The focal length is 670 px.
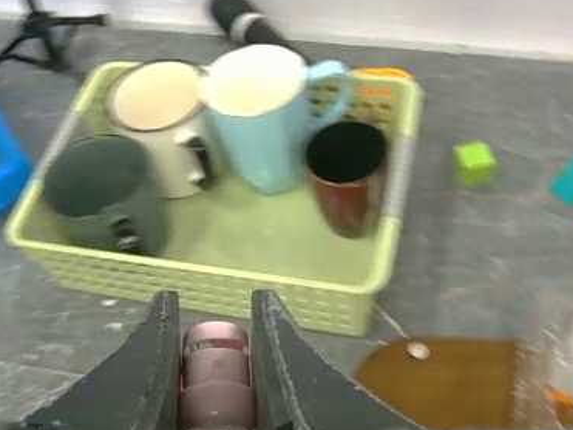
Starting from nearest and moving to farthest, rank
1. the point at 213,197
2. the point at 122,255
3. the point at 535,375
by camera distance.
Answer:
the point at 535,375
the point at 122,255
the point at 213,197

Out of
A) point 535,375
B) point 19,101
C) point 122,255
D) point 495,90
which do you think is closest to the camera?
point 535,375

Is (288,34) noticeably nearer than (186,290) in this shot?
No

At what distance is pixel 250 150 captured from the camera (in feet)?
1.772

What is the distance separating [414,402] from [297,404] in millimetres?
389

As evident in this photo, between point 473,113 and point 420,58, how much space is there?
0.092 meters

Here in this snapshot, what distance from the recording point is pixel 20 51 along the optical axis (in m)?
0.781

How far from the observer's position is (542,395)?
44.3cm

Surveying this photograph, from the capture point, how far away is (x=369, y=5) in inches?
28.04

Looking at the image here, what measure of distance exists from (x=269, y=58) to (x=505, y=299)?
262mm

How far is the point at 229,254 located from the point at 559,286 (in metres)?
0.260

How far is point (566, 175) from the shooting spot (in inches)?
22.30

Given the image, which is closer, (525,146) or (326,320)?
(326,320)

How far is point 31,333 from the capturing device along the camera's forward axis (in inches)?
21.39

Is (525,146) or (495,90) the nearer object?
(525,146)

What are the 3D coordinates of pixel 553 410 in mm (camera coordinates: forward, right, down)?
(436, 168, 124)

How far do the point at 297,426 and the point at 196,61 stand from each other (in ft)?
2.268

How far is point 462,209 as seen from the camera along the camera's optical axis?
22.60 inches

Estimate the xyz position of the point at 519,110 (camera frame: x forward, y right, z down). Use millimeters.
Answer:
(634, 212, -95)

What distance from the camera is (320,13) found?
738mm

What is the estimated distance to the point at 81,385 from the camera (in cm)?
8.8

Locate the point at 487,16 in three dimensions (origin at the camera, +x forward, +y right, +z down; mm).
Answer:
(686, 197, -197)

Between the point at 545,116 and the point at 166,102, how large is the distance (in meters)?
0.343
